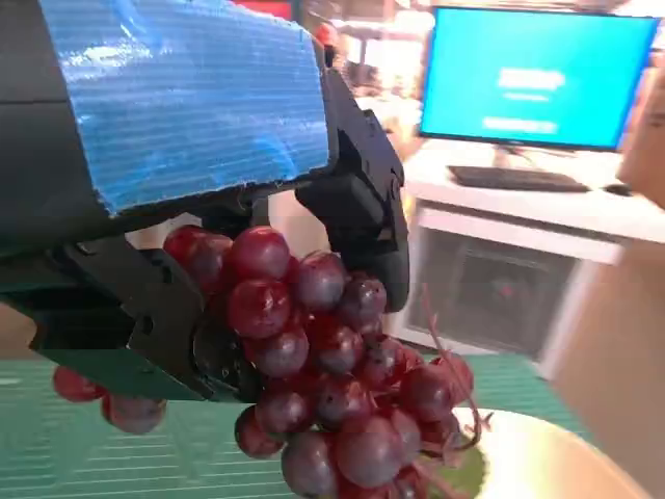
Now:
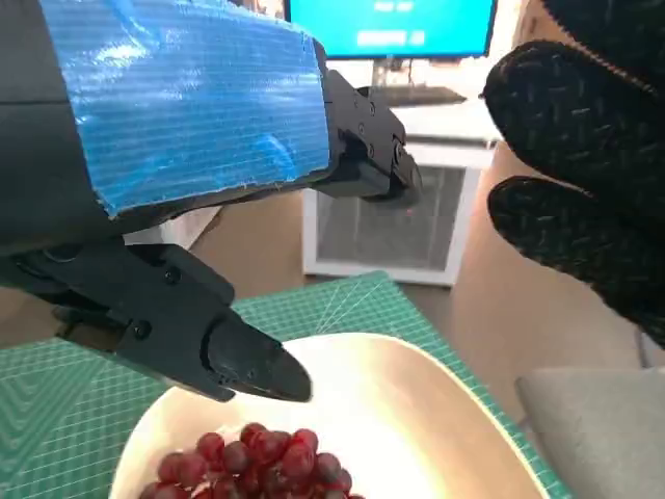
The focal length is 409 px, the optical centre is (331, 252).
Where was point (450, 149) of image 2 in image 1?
[566, 237]
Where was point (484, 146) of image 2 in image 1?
[602, 237]
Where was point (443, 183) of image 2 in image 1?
[549, 268]
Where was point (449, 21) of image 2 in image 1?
[578, 114]
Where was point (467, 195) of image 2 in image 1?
[575, 286]
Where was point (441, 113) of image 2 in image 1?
[560, 201]
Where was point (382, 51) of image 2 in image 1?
[506, 136]
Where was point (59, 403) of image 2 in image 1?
[225, 419]
